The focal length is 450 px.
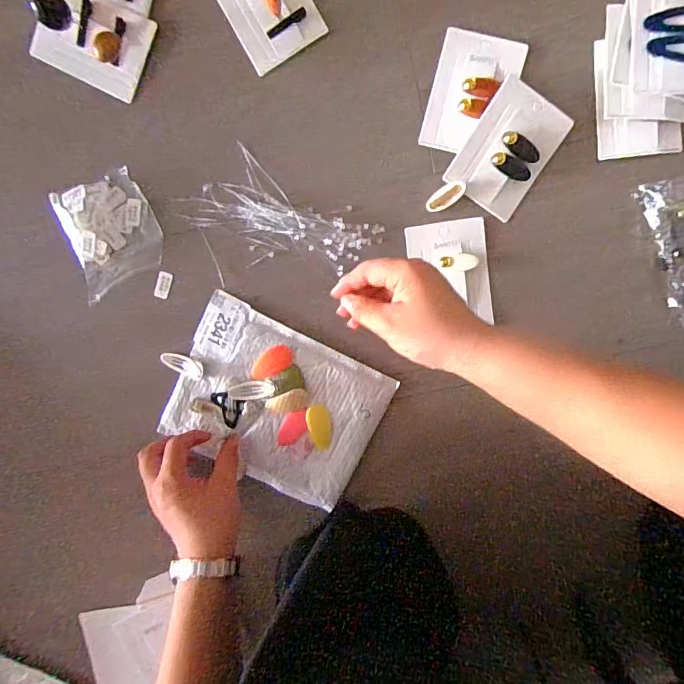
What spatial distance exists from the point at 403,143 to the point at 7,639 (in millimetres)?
815

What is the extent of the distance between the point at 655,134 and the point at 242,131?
37.9cm

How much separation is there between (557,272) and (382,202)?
0.18 metres

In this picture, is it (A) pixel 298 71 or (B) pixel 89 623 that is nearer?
(A) pixel 298 71

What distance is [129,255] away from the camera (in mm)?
443

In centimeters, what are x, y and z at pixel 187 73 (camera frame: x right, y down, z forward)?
(-14.7, -25.5, 43.3)

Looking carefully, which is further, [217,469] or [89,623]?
[89,623]

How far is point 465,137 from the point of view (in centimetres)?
40.7

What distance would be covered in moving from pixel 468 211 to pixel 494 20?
169 mm

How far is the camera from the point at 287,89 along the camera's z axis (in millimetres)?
425

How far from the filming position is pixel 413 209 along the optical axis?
1.391 feet

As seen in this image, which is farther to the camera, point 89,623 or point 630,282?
point 89,623

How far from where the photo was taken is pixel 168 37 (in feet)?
1.42

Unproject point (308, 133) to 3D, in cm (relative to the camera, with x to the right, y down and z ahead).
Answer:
(-3.2, -19.6, 42.6)

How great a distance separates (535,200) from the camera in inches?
16.54

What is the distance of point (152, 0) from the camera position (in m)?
0.42

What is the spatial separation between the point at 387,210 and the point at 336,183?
0.05 meters

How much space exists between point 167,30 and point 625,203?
460 mm

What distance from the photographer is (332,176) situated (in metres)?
0.43

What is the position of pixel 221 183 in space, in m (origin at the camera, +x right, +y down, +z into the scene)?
(-0.115, -0.151, 0.434)

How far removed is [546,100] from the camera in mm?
396
